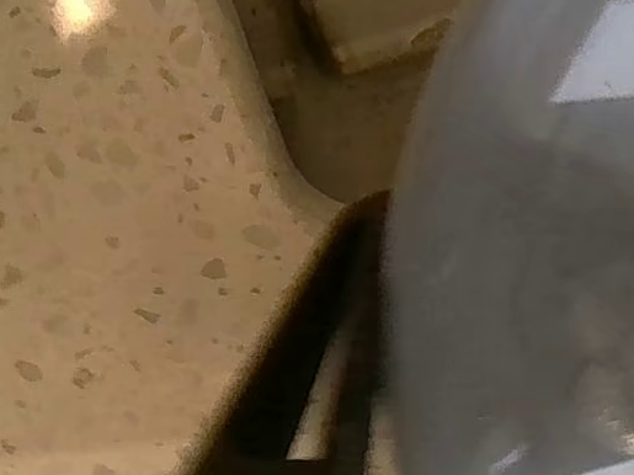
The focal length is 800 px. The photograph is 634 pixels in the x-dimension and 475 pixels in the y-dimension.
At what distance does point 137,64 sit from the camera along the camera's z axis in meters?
0.125

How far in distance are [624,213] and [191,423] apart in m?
0.082

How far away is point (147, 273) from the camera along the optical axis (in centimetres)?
13.2

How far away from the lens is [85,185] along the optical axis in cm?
12.8

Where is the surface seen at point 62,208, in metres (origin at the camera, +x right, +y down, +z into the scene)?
(-0.037, -0.004, 0.129)

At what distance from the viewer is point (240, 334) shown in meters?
0.135

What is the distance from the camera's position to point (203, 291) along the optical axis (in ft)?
0.436

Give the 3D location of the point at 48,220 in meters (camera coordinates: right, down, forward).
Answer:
(-0.039, -0.002, 0.129)

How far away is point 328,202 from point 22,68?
0.048 metres

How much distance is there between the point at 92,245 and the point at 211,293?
19 millimetres

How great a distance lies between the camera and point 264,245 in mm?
132

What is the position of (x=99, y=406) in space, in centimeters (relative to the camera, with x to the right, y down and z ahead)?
(-3.4, 2.7, 13.6)

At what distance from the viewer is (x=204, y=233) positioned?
0.131m

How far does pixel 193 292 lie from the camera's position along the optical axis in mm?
133

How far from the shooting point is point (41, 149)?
127 millimetres
